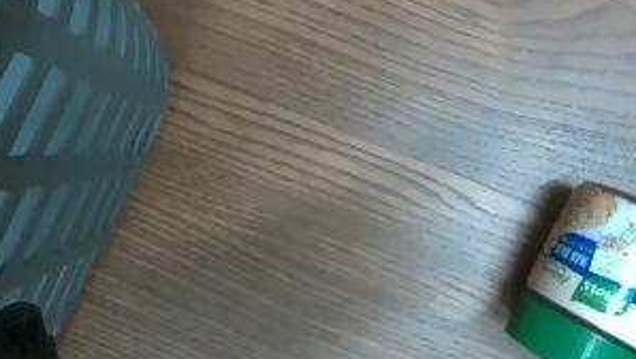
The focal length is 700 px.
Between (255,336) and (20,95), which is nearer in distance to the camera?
(20,95)

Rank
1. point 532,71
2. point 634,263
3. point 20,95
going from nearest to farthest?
point 20,95
point 634,263
point 532,71

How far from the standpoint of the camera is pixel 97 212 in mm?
302

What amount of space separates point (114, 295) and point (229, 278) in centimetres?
6.0

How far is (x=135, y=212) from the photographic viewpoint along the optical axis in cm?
38.1

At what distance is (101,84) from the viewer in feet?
0.751

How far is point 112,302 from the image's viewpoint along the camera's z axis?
382mm

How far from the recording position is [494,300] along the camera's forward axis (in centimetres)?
36.9

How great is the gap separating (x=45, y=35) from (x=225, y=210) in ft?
0.690

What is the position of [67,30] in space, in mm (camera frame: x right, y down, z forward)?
(-65, -39, 186)

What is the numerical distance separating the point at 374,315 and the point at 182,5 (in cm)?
19.6

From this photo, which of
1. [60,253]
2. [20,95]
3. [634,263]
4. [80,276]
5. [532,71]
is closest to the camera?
[20,95]

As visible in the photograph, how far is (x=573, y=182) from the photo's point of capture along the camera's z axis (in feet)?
1.201

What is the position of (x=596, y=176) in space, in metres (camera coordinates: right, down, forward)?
(0.152, -0.001, 0.365)

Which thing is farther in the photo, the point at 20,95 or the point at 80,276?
the point at 80,276

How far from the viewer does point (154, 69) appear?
0.990 ft

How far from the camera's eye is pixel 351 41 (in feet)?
1.229

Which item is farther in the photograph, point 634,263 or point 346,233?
point 346,233

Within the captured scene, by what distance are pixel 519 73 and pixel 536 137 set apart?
0.036 meters

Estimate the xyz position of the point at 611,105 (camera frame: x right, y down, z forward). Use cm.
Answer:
(16.2, -4.0, 36.5)

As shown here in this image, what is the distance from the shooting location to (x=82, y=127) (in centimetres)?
23.2

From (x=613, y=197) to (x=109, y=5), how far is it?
22.7cm

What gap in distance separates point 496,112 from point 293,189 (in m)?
0.117
